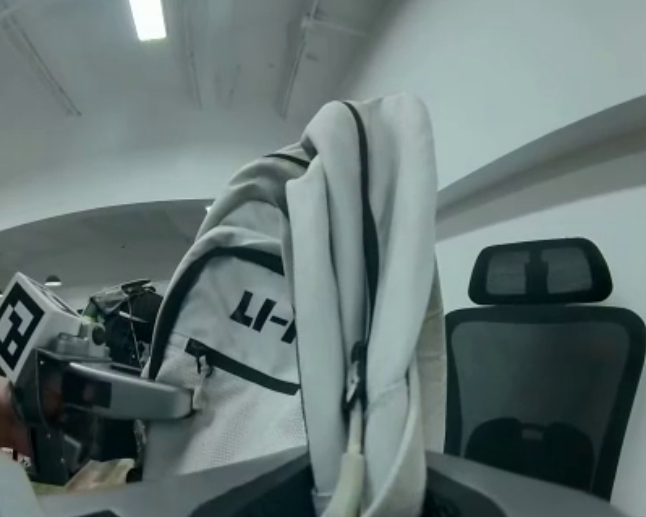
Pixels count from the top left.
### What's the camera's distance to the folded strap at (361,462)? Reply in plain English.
In camera coordinates, the folded strap at (361,462) has a depth of 5.8 cm.

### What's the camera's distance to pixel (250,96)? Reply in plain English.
In camera coordinates, pixel (250,96) has a depth of 241.9 cm.

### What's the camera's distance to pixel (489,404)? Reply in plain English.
In camera coordinates, pixel (489,404) has a depth of 44.3 cm.

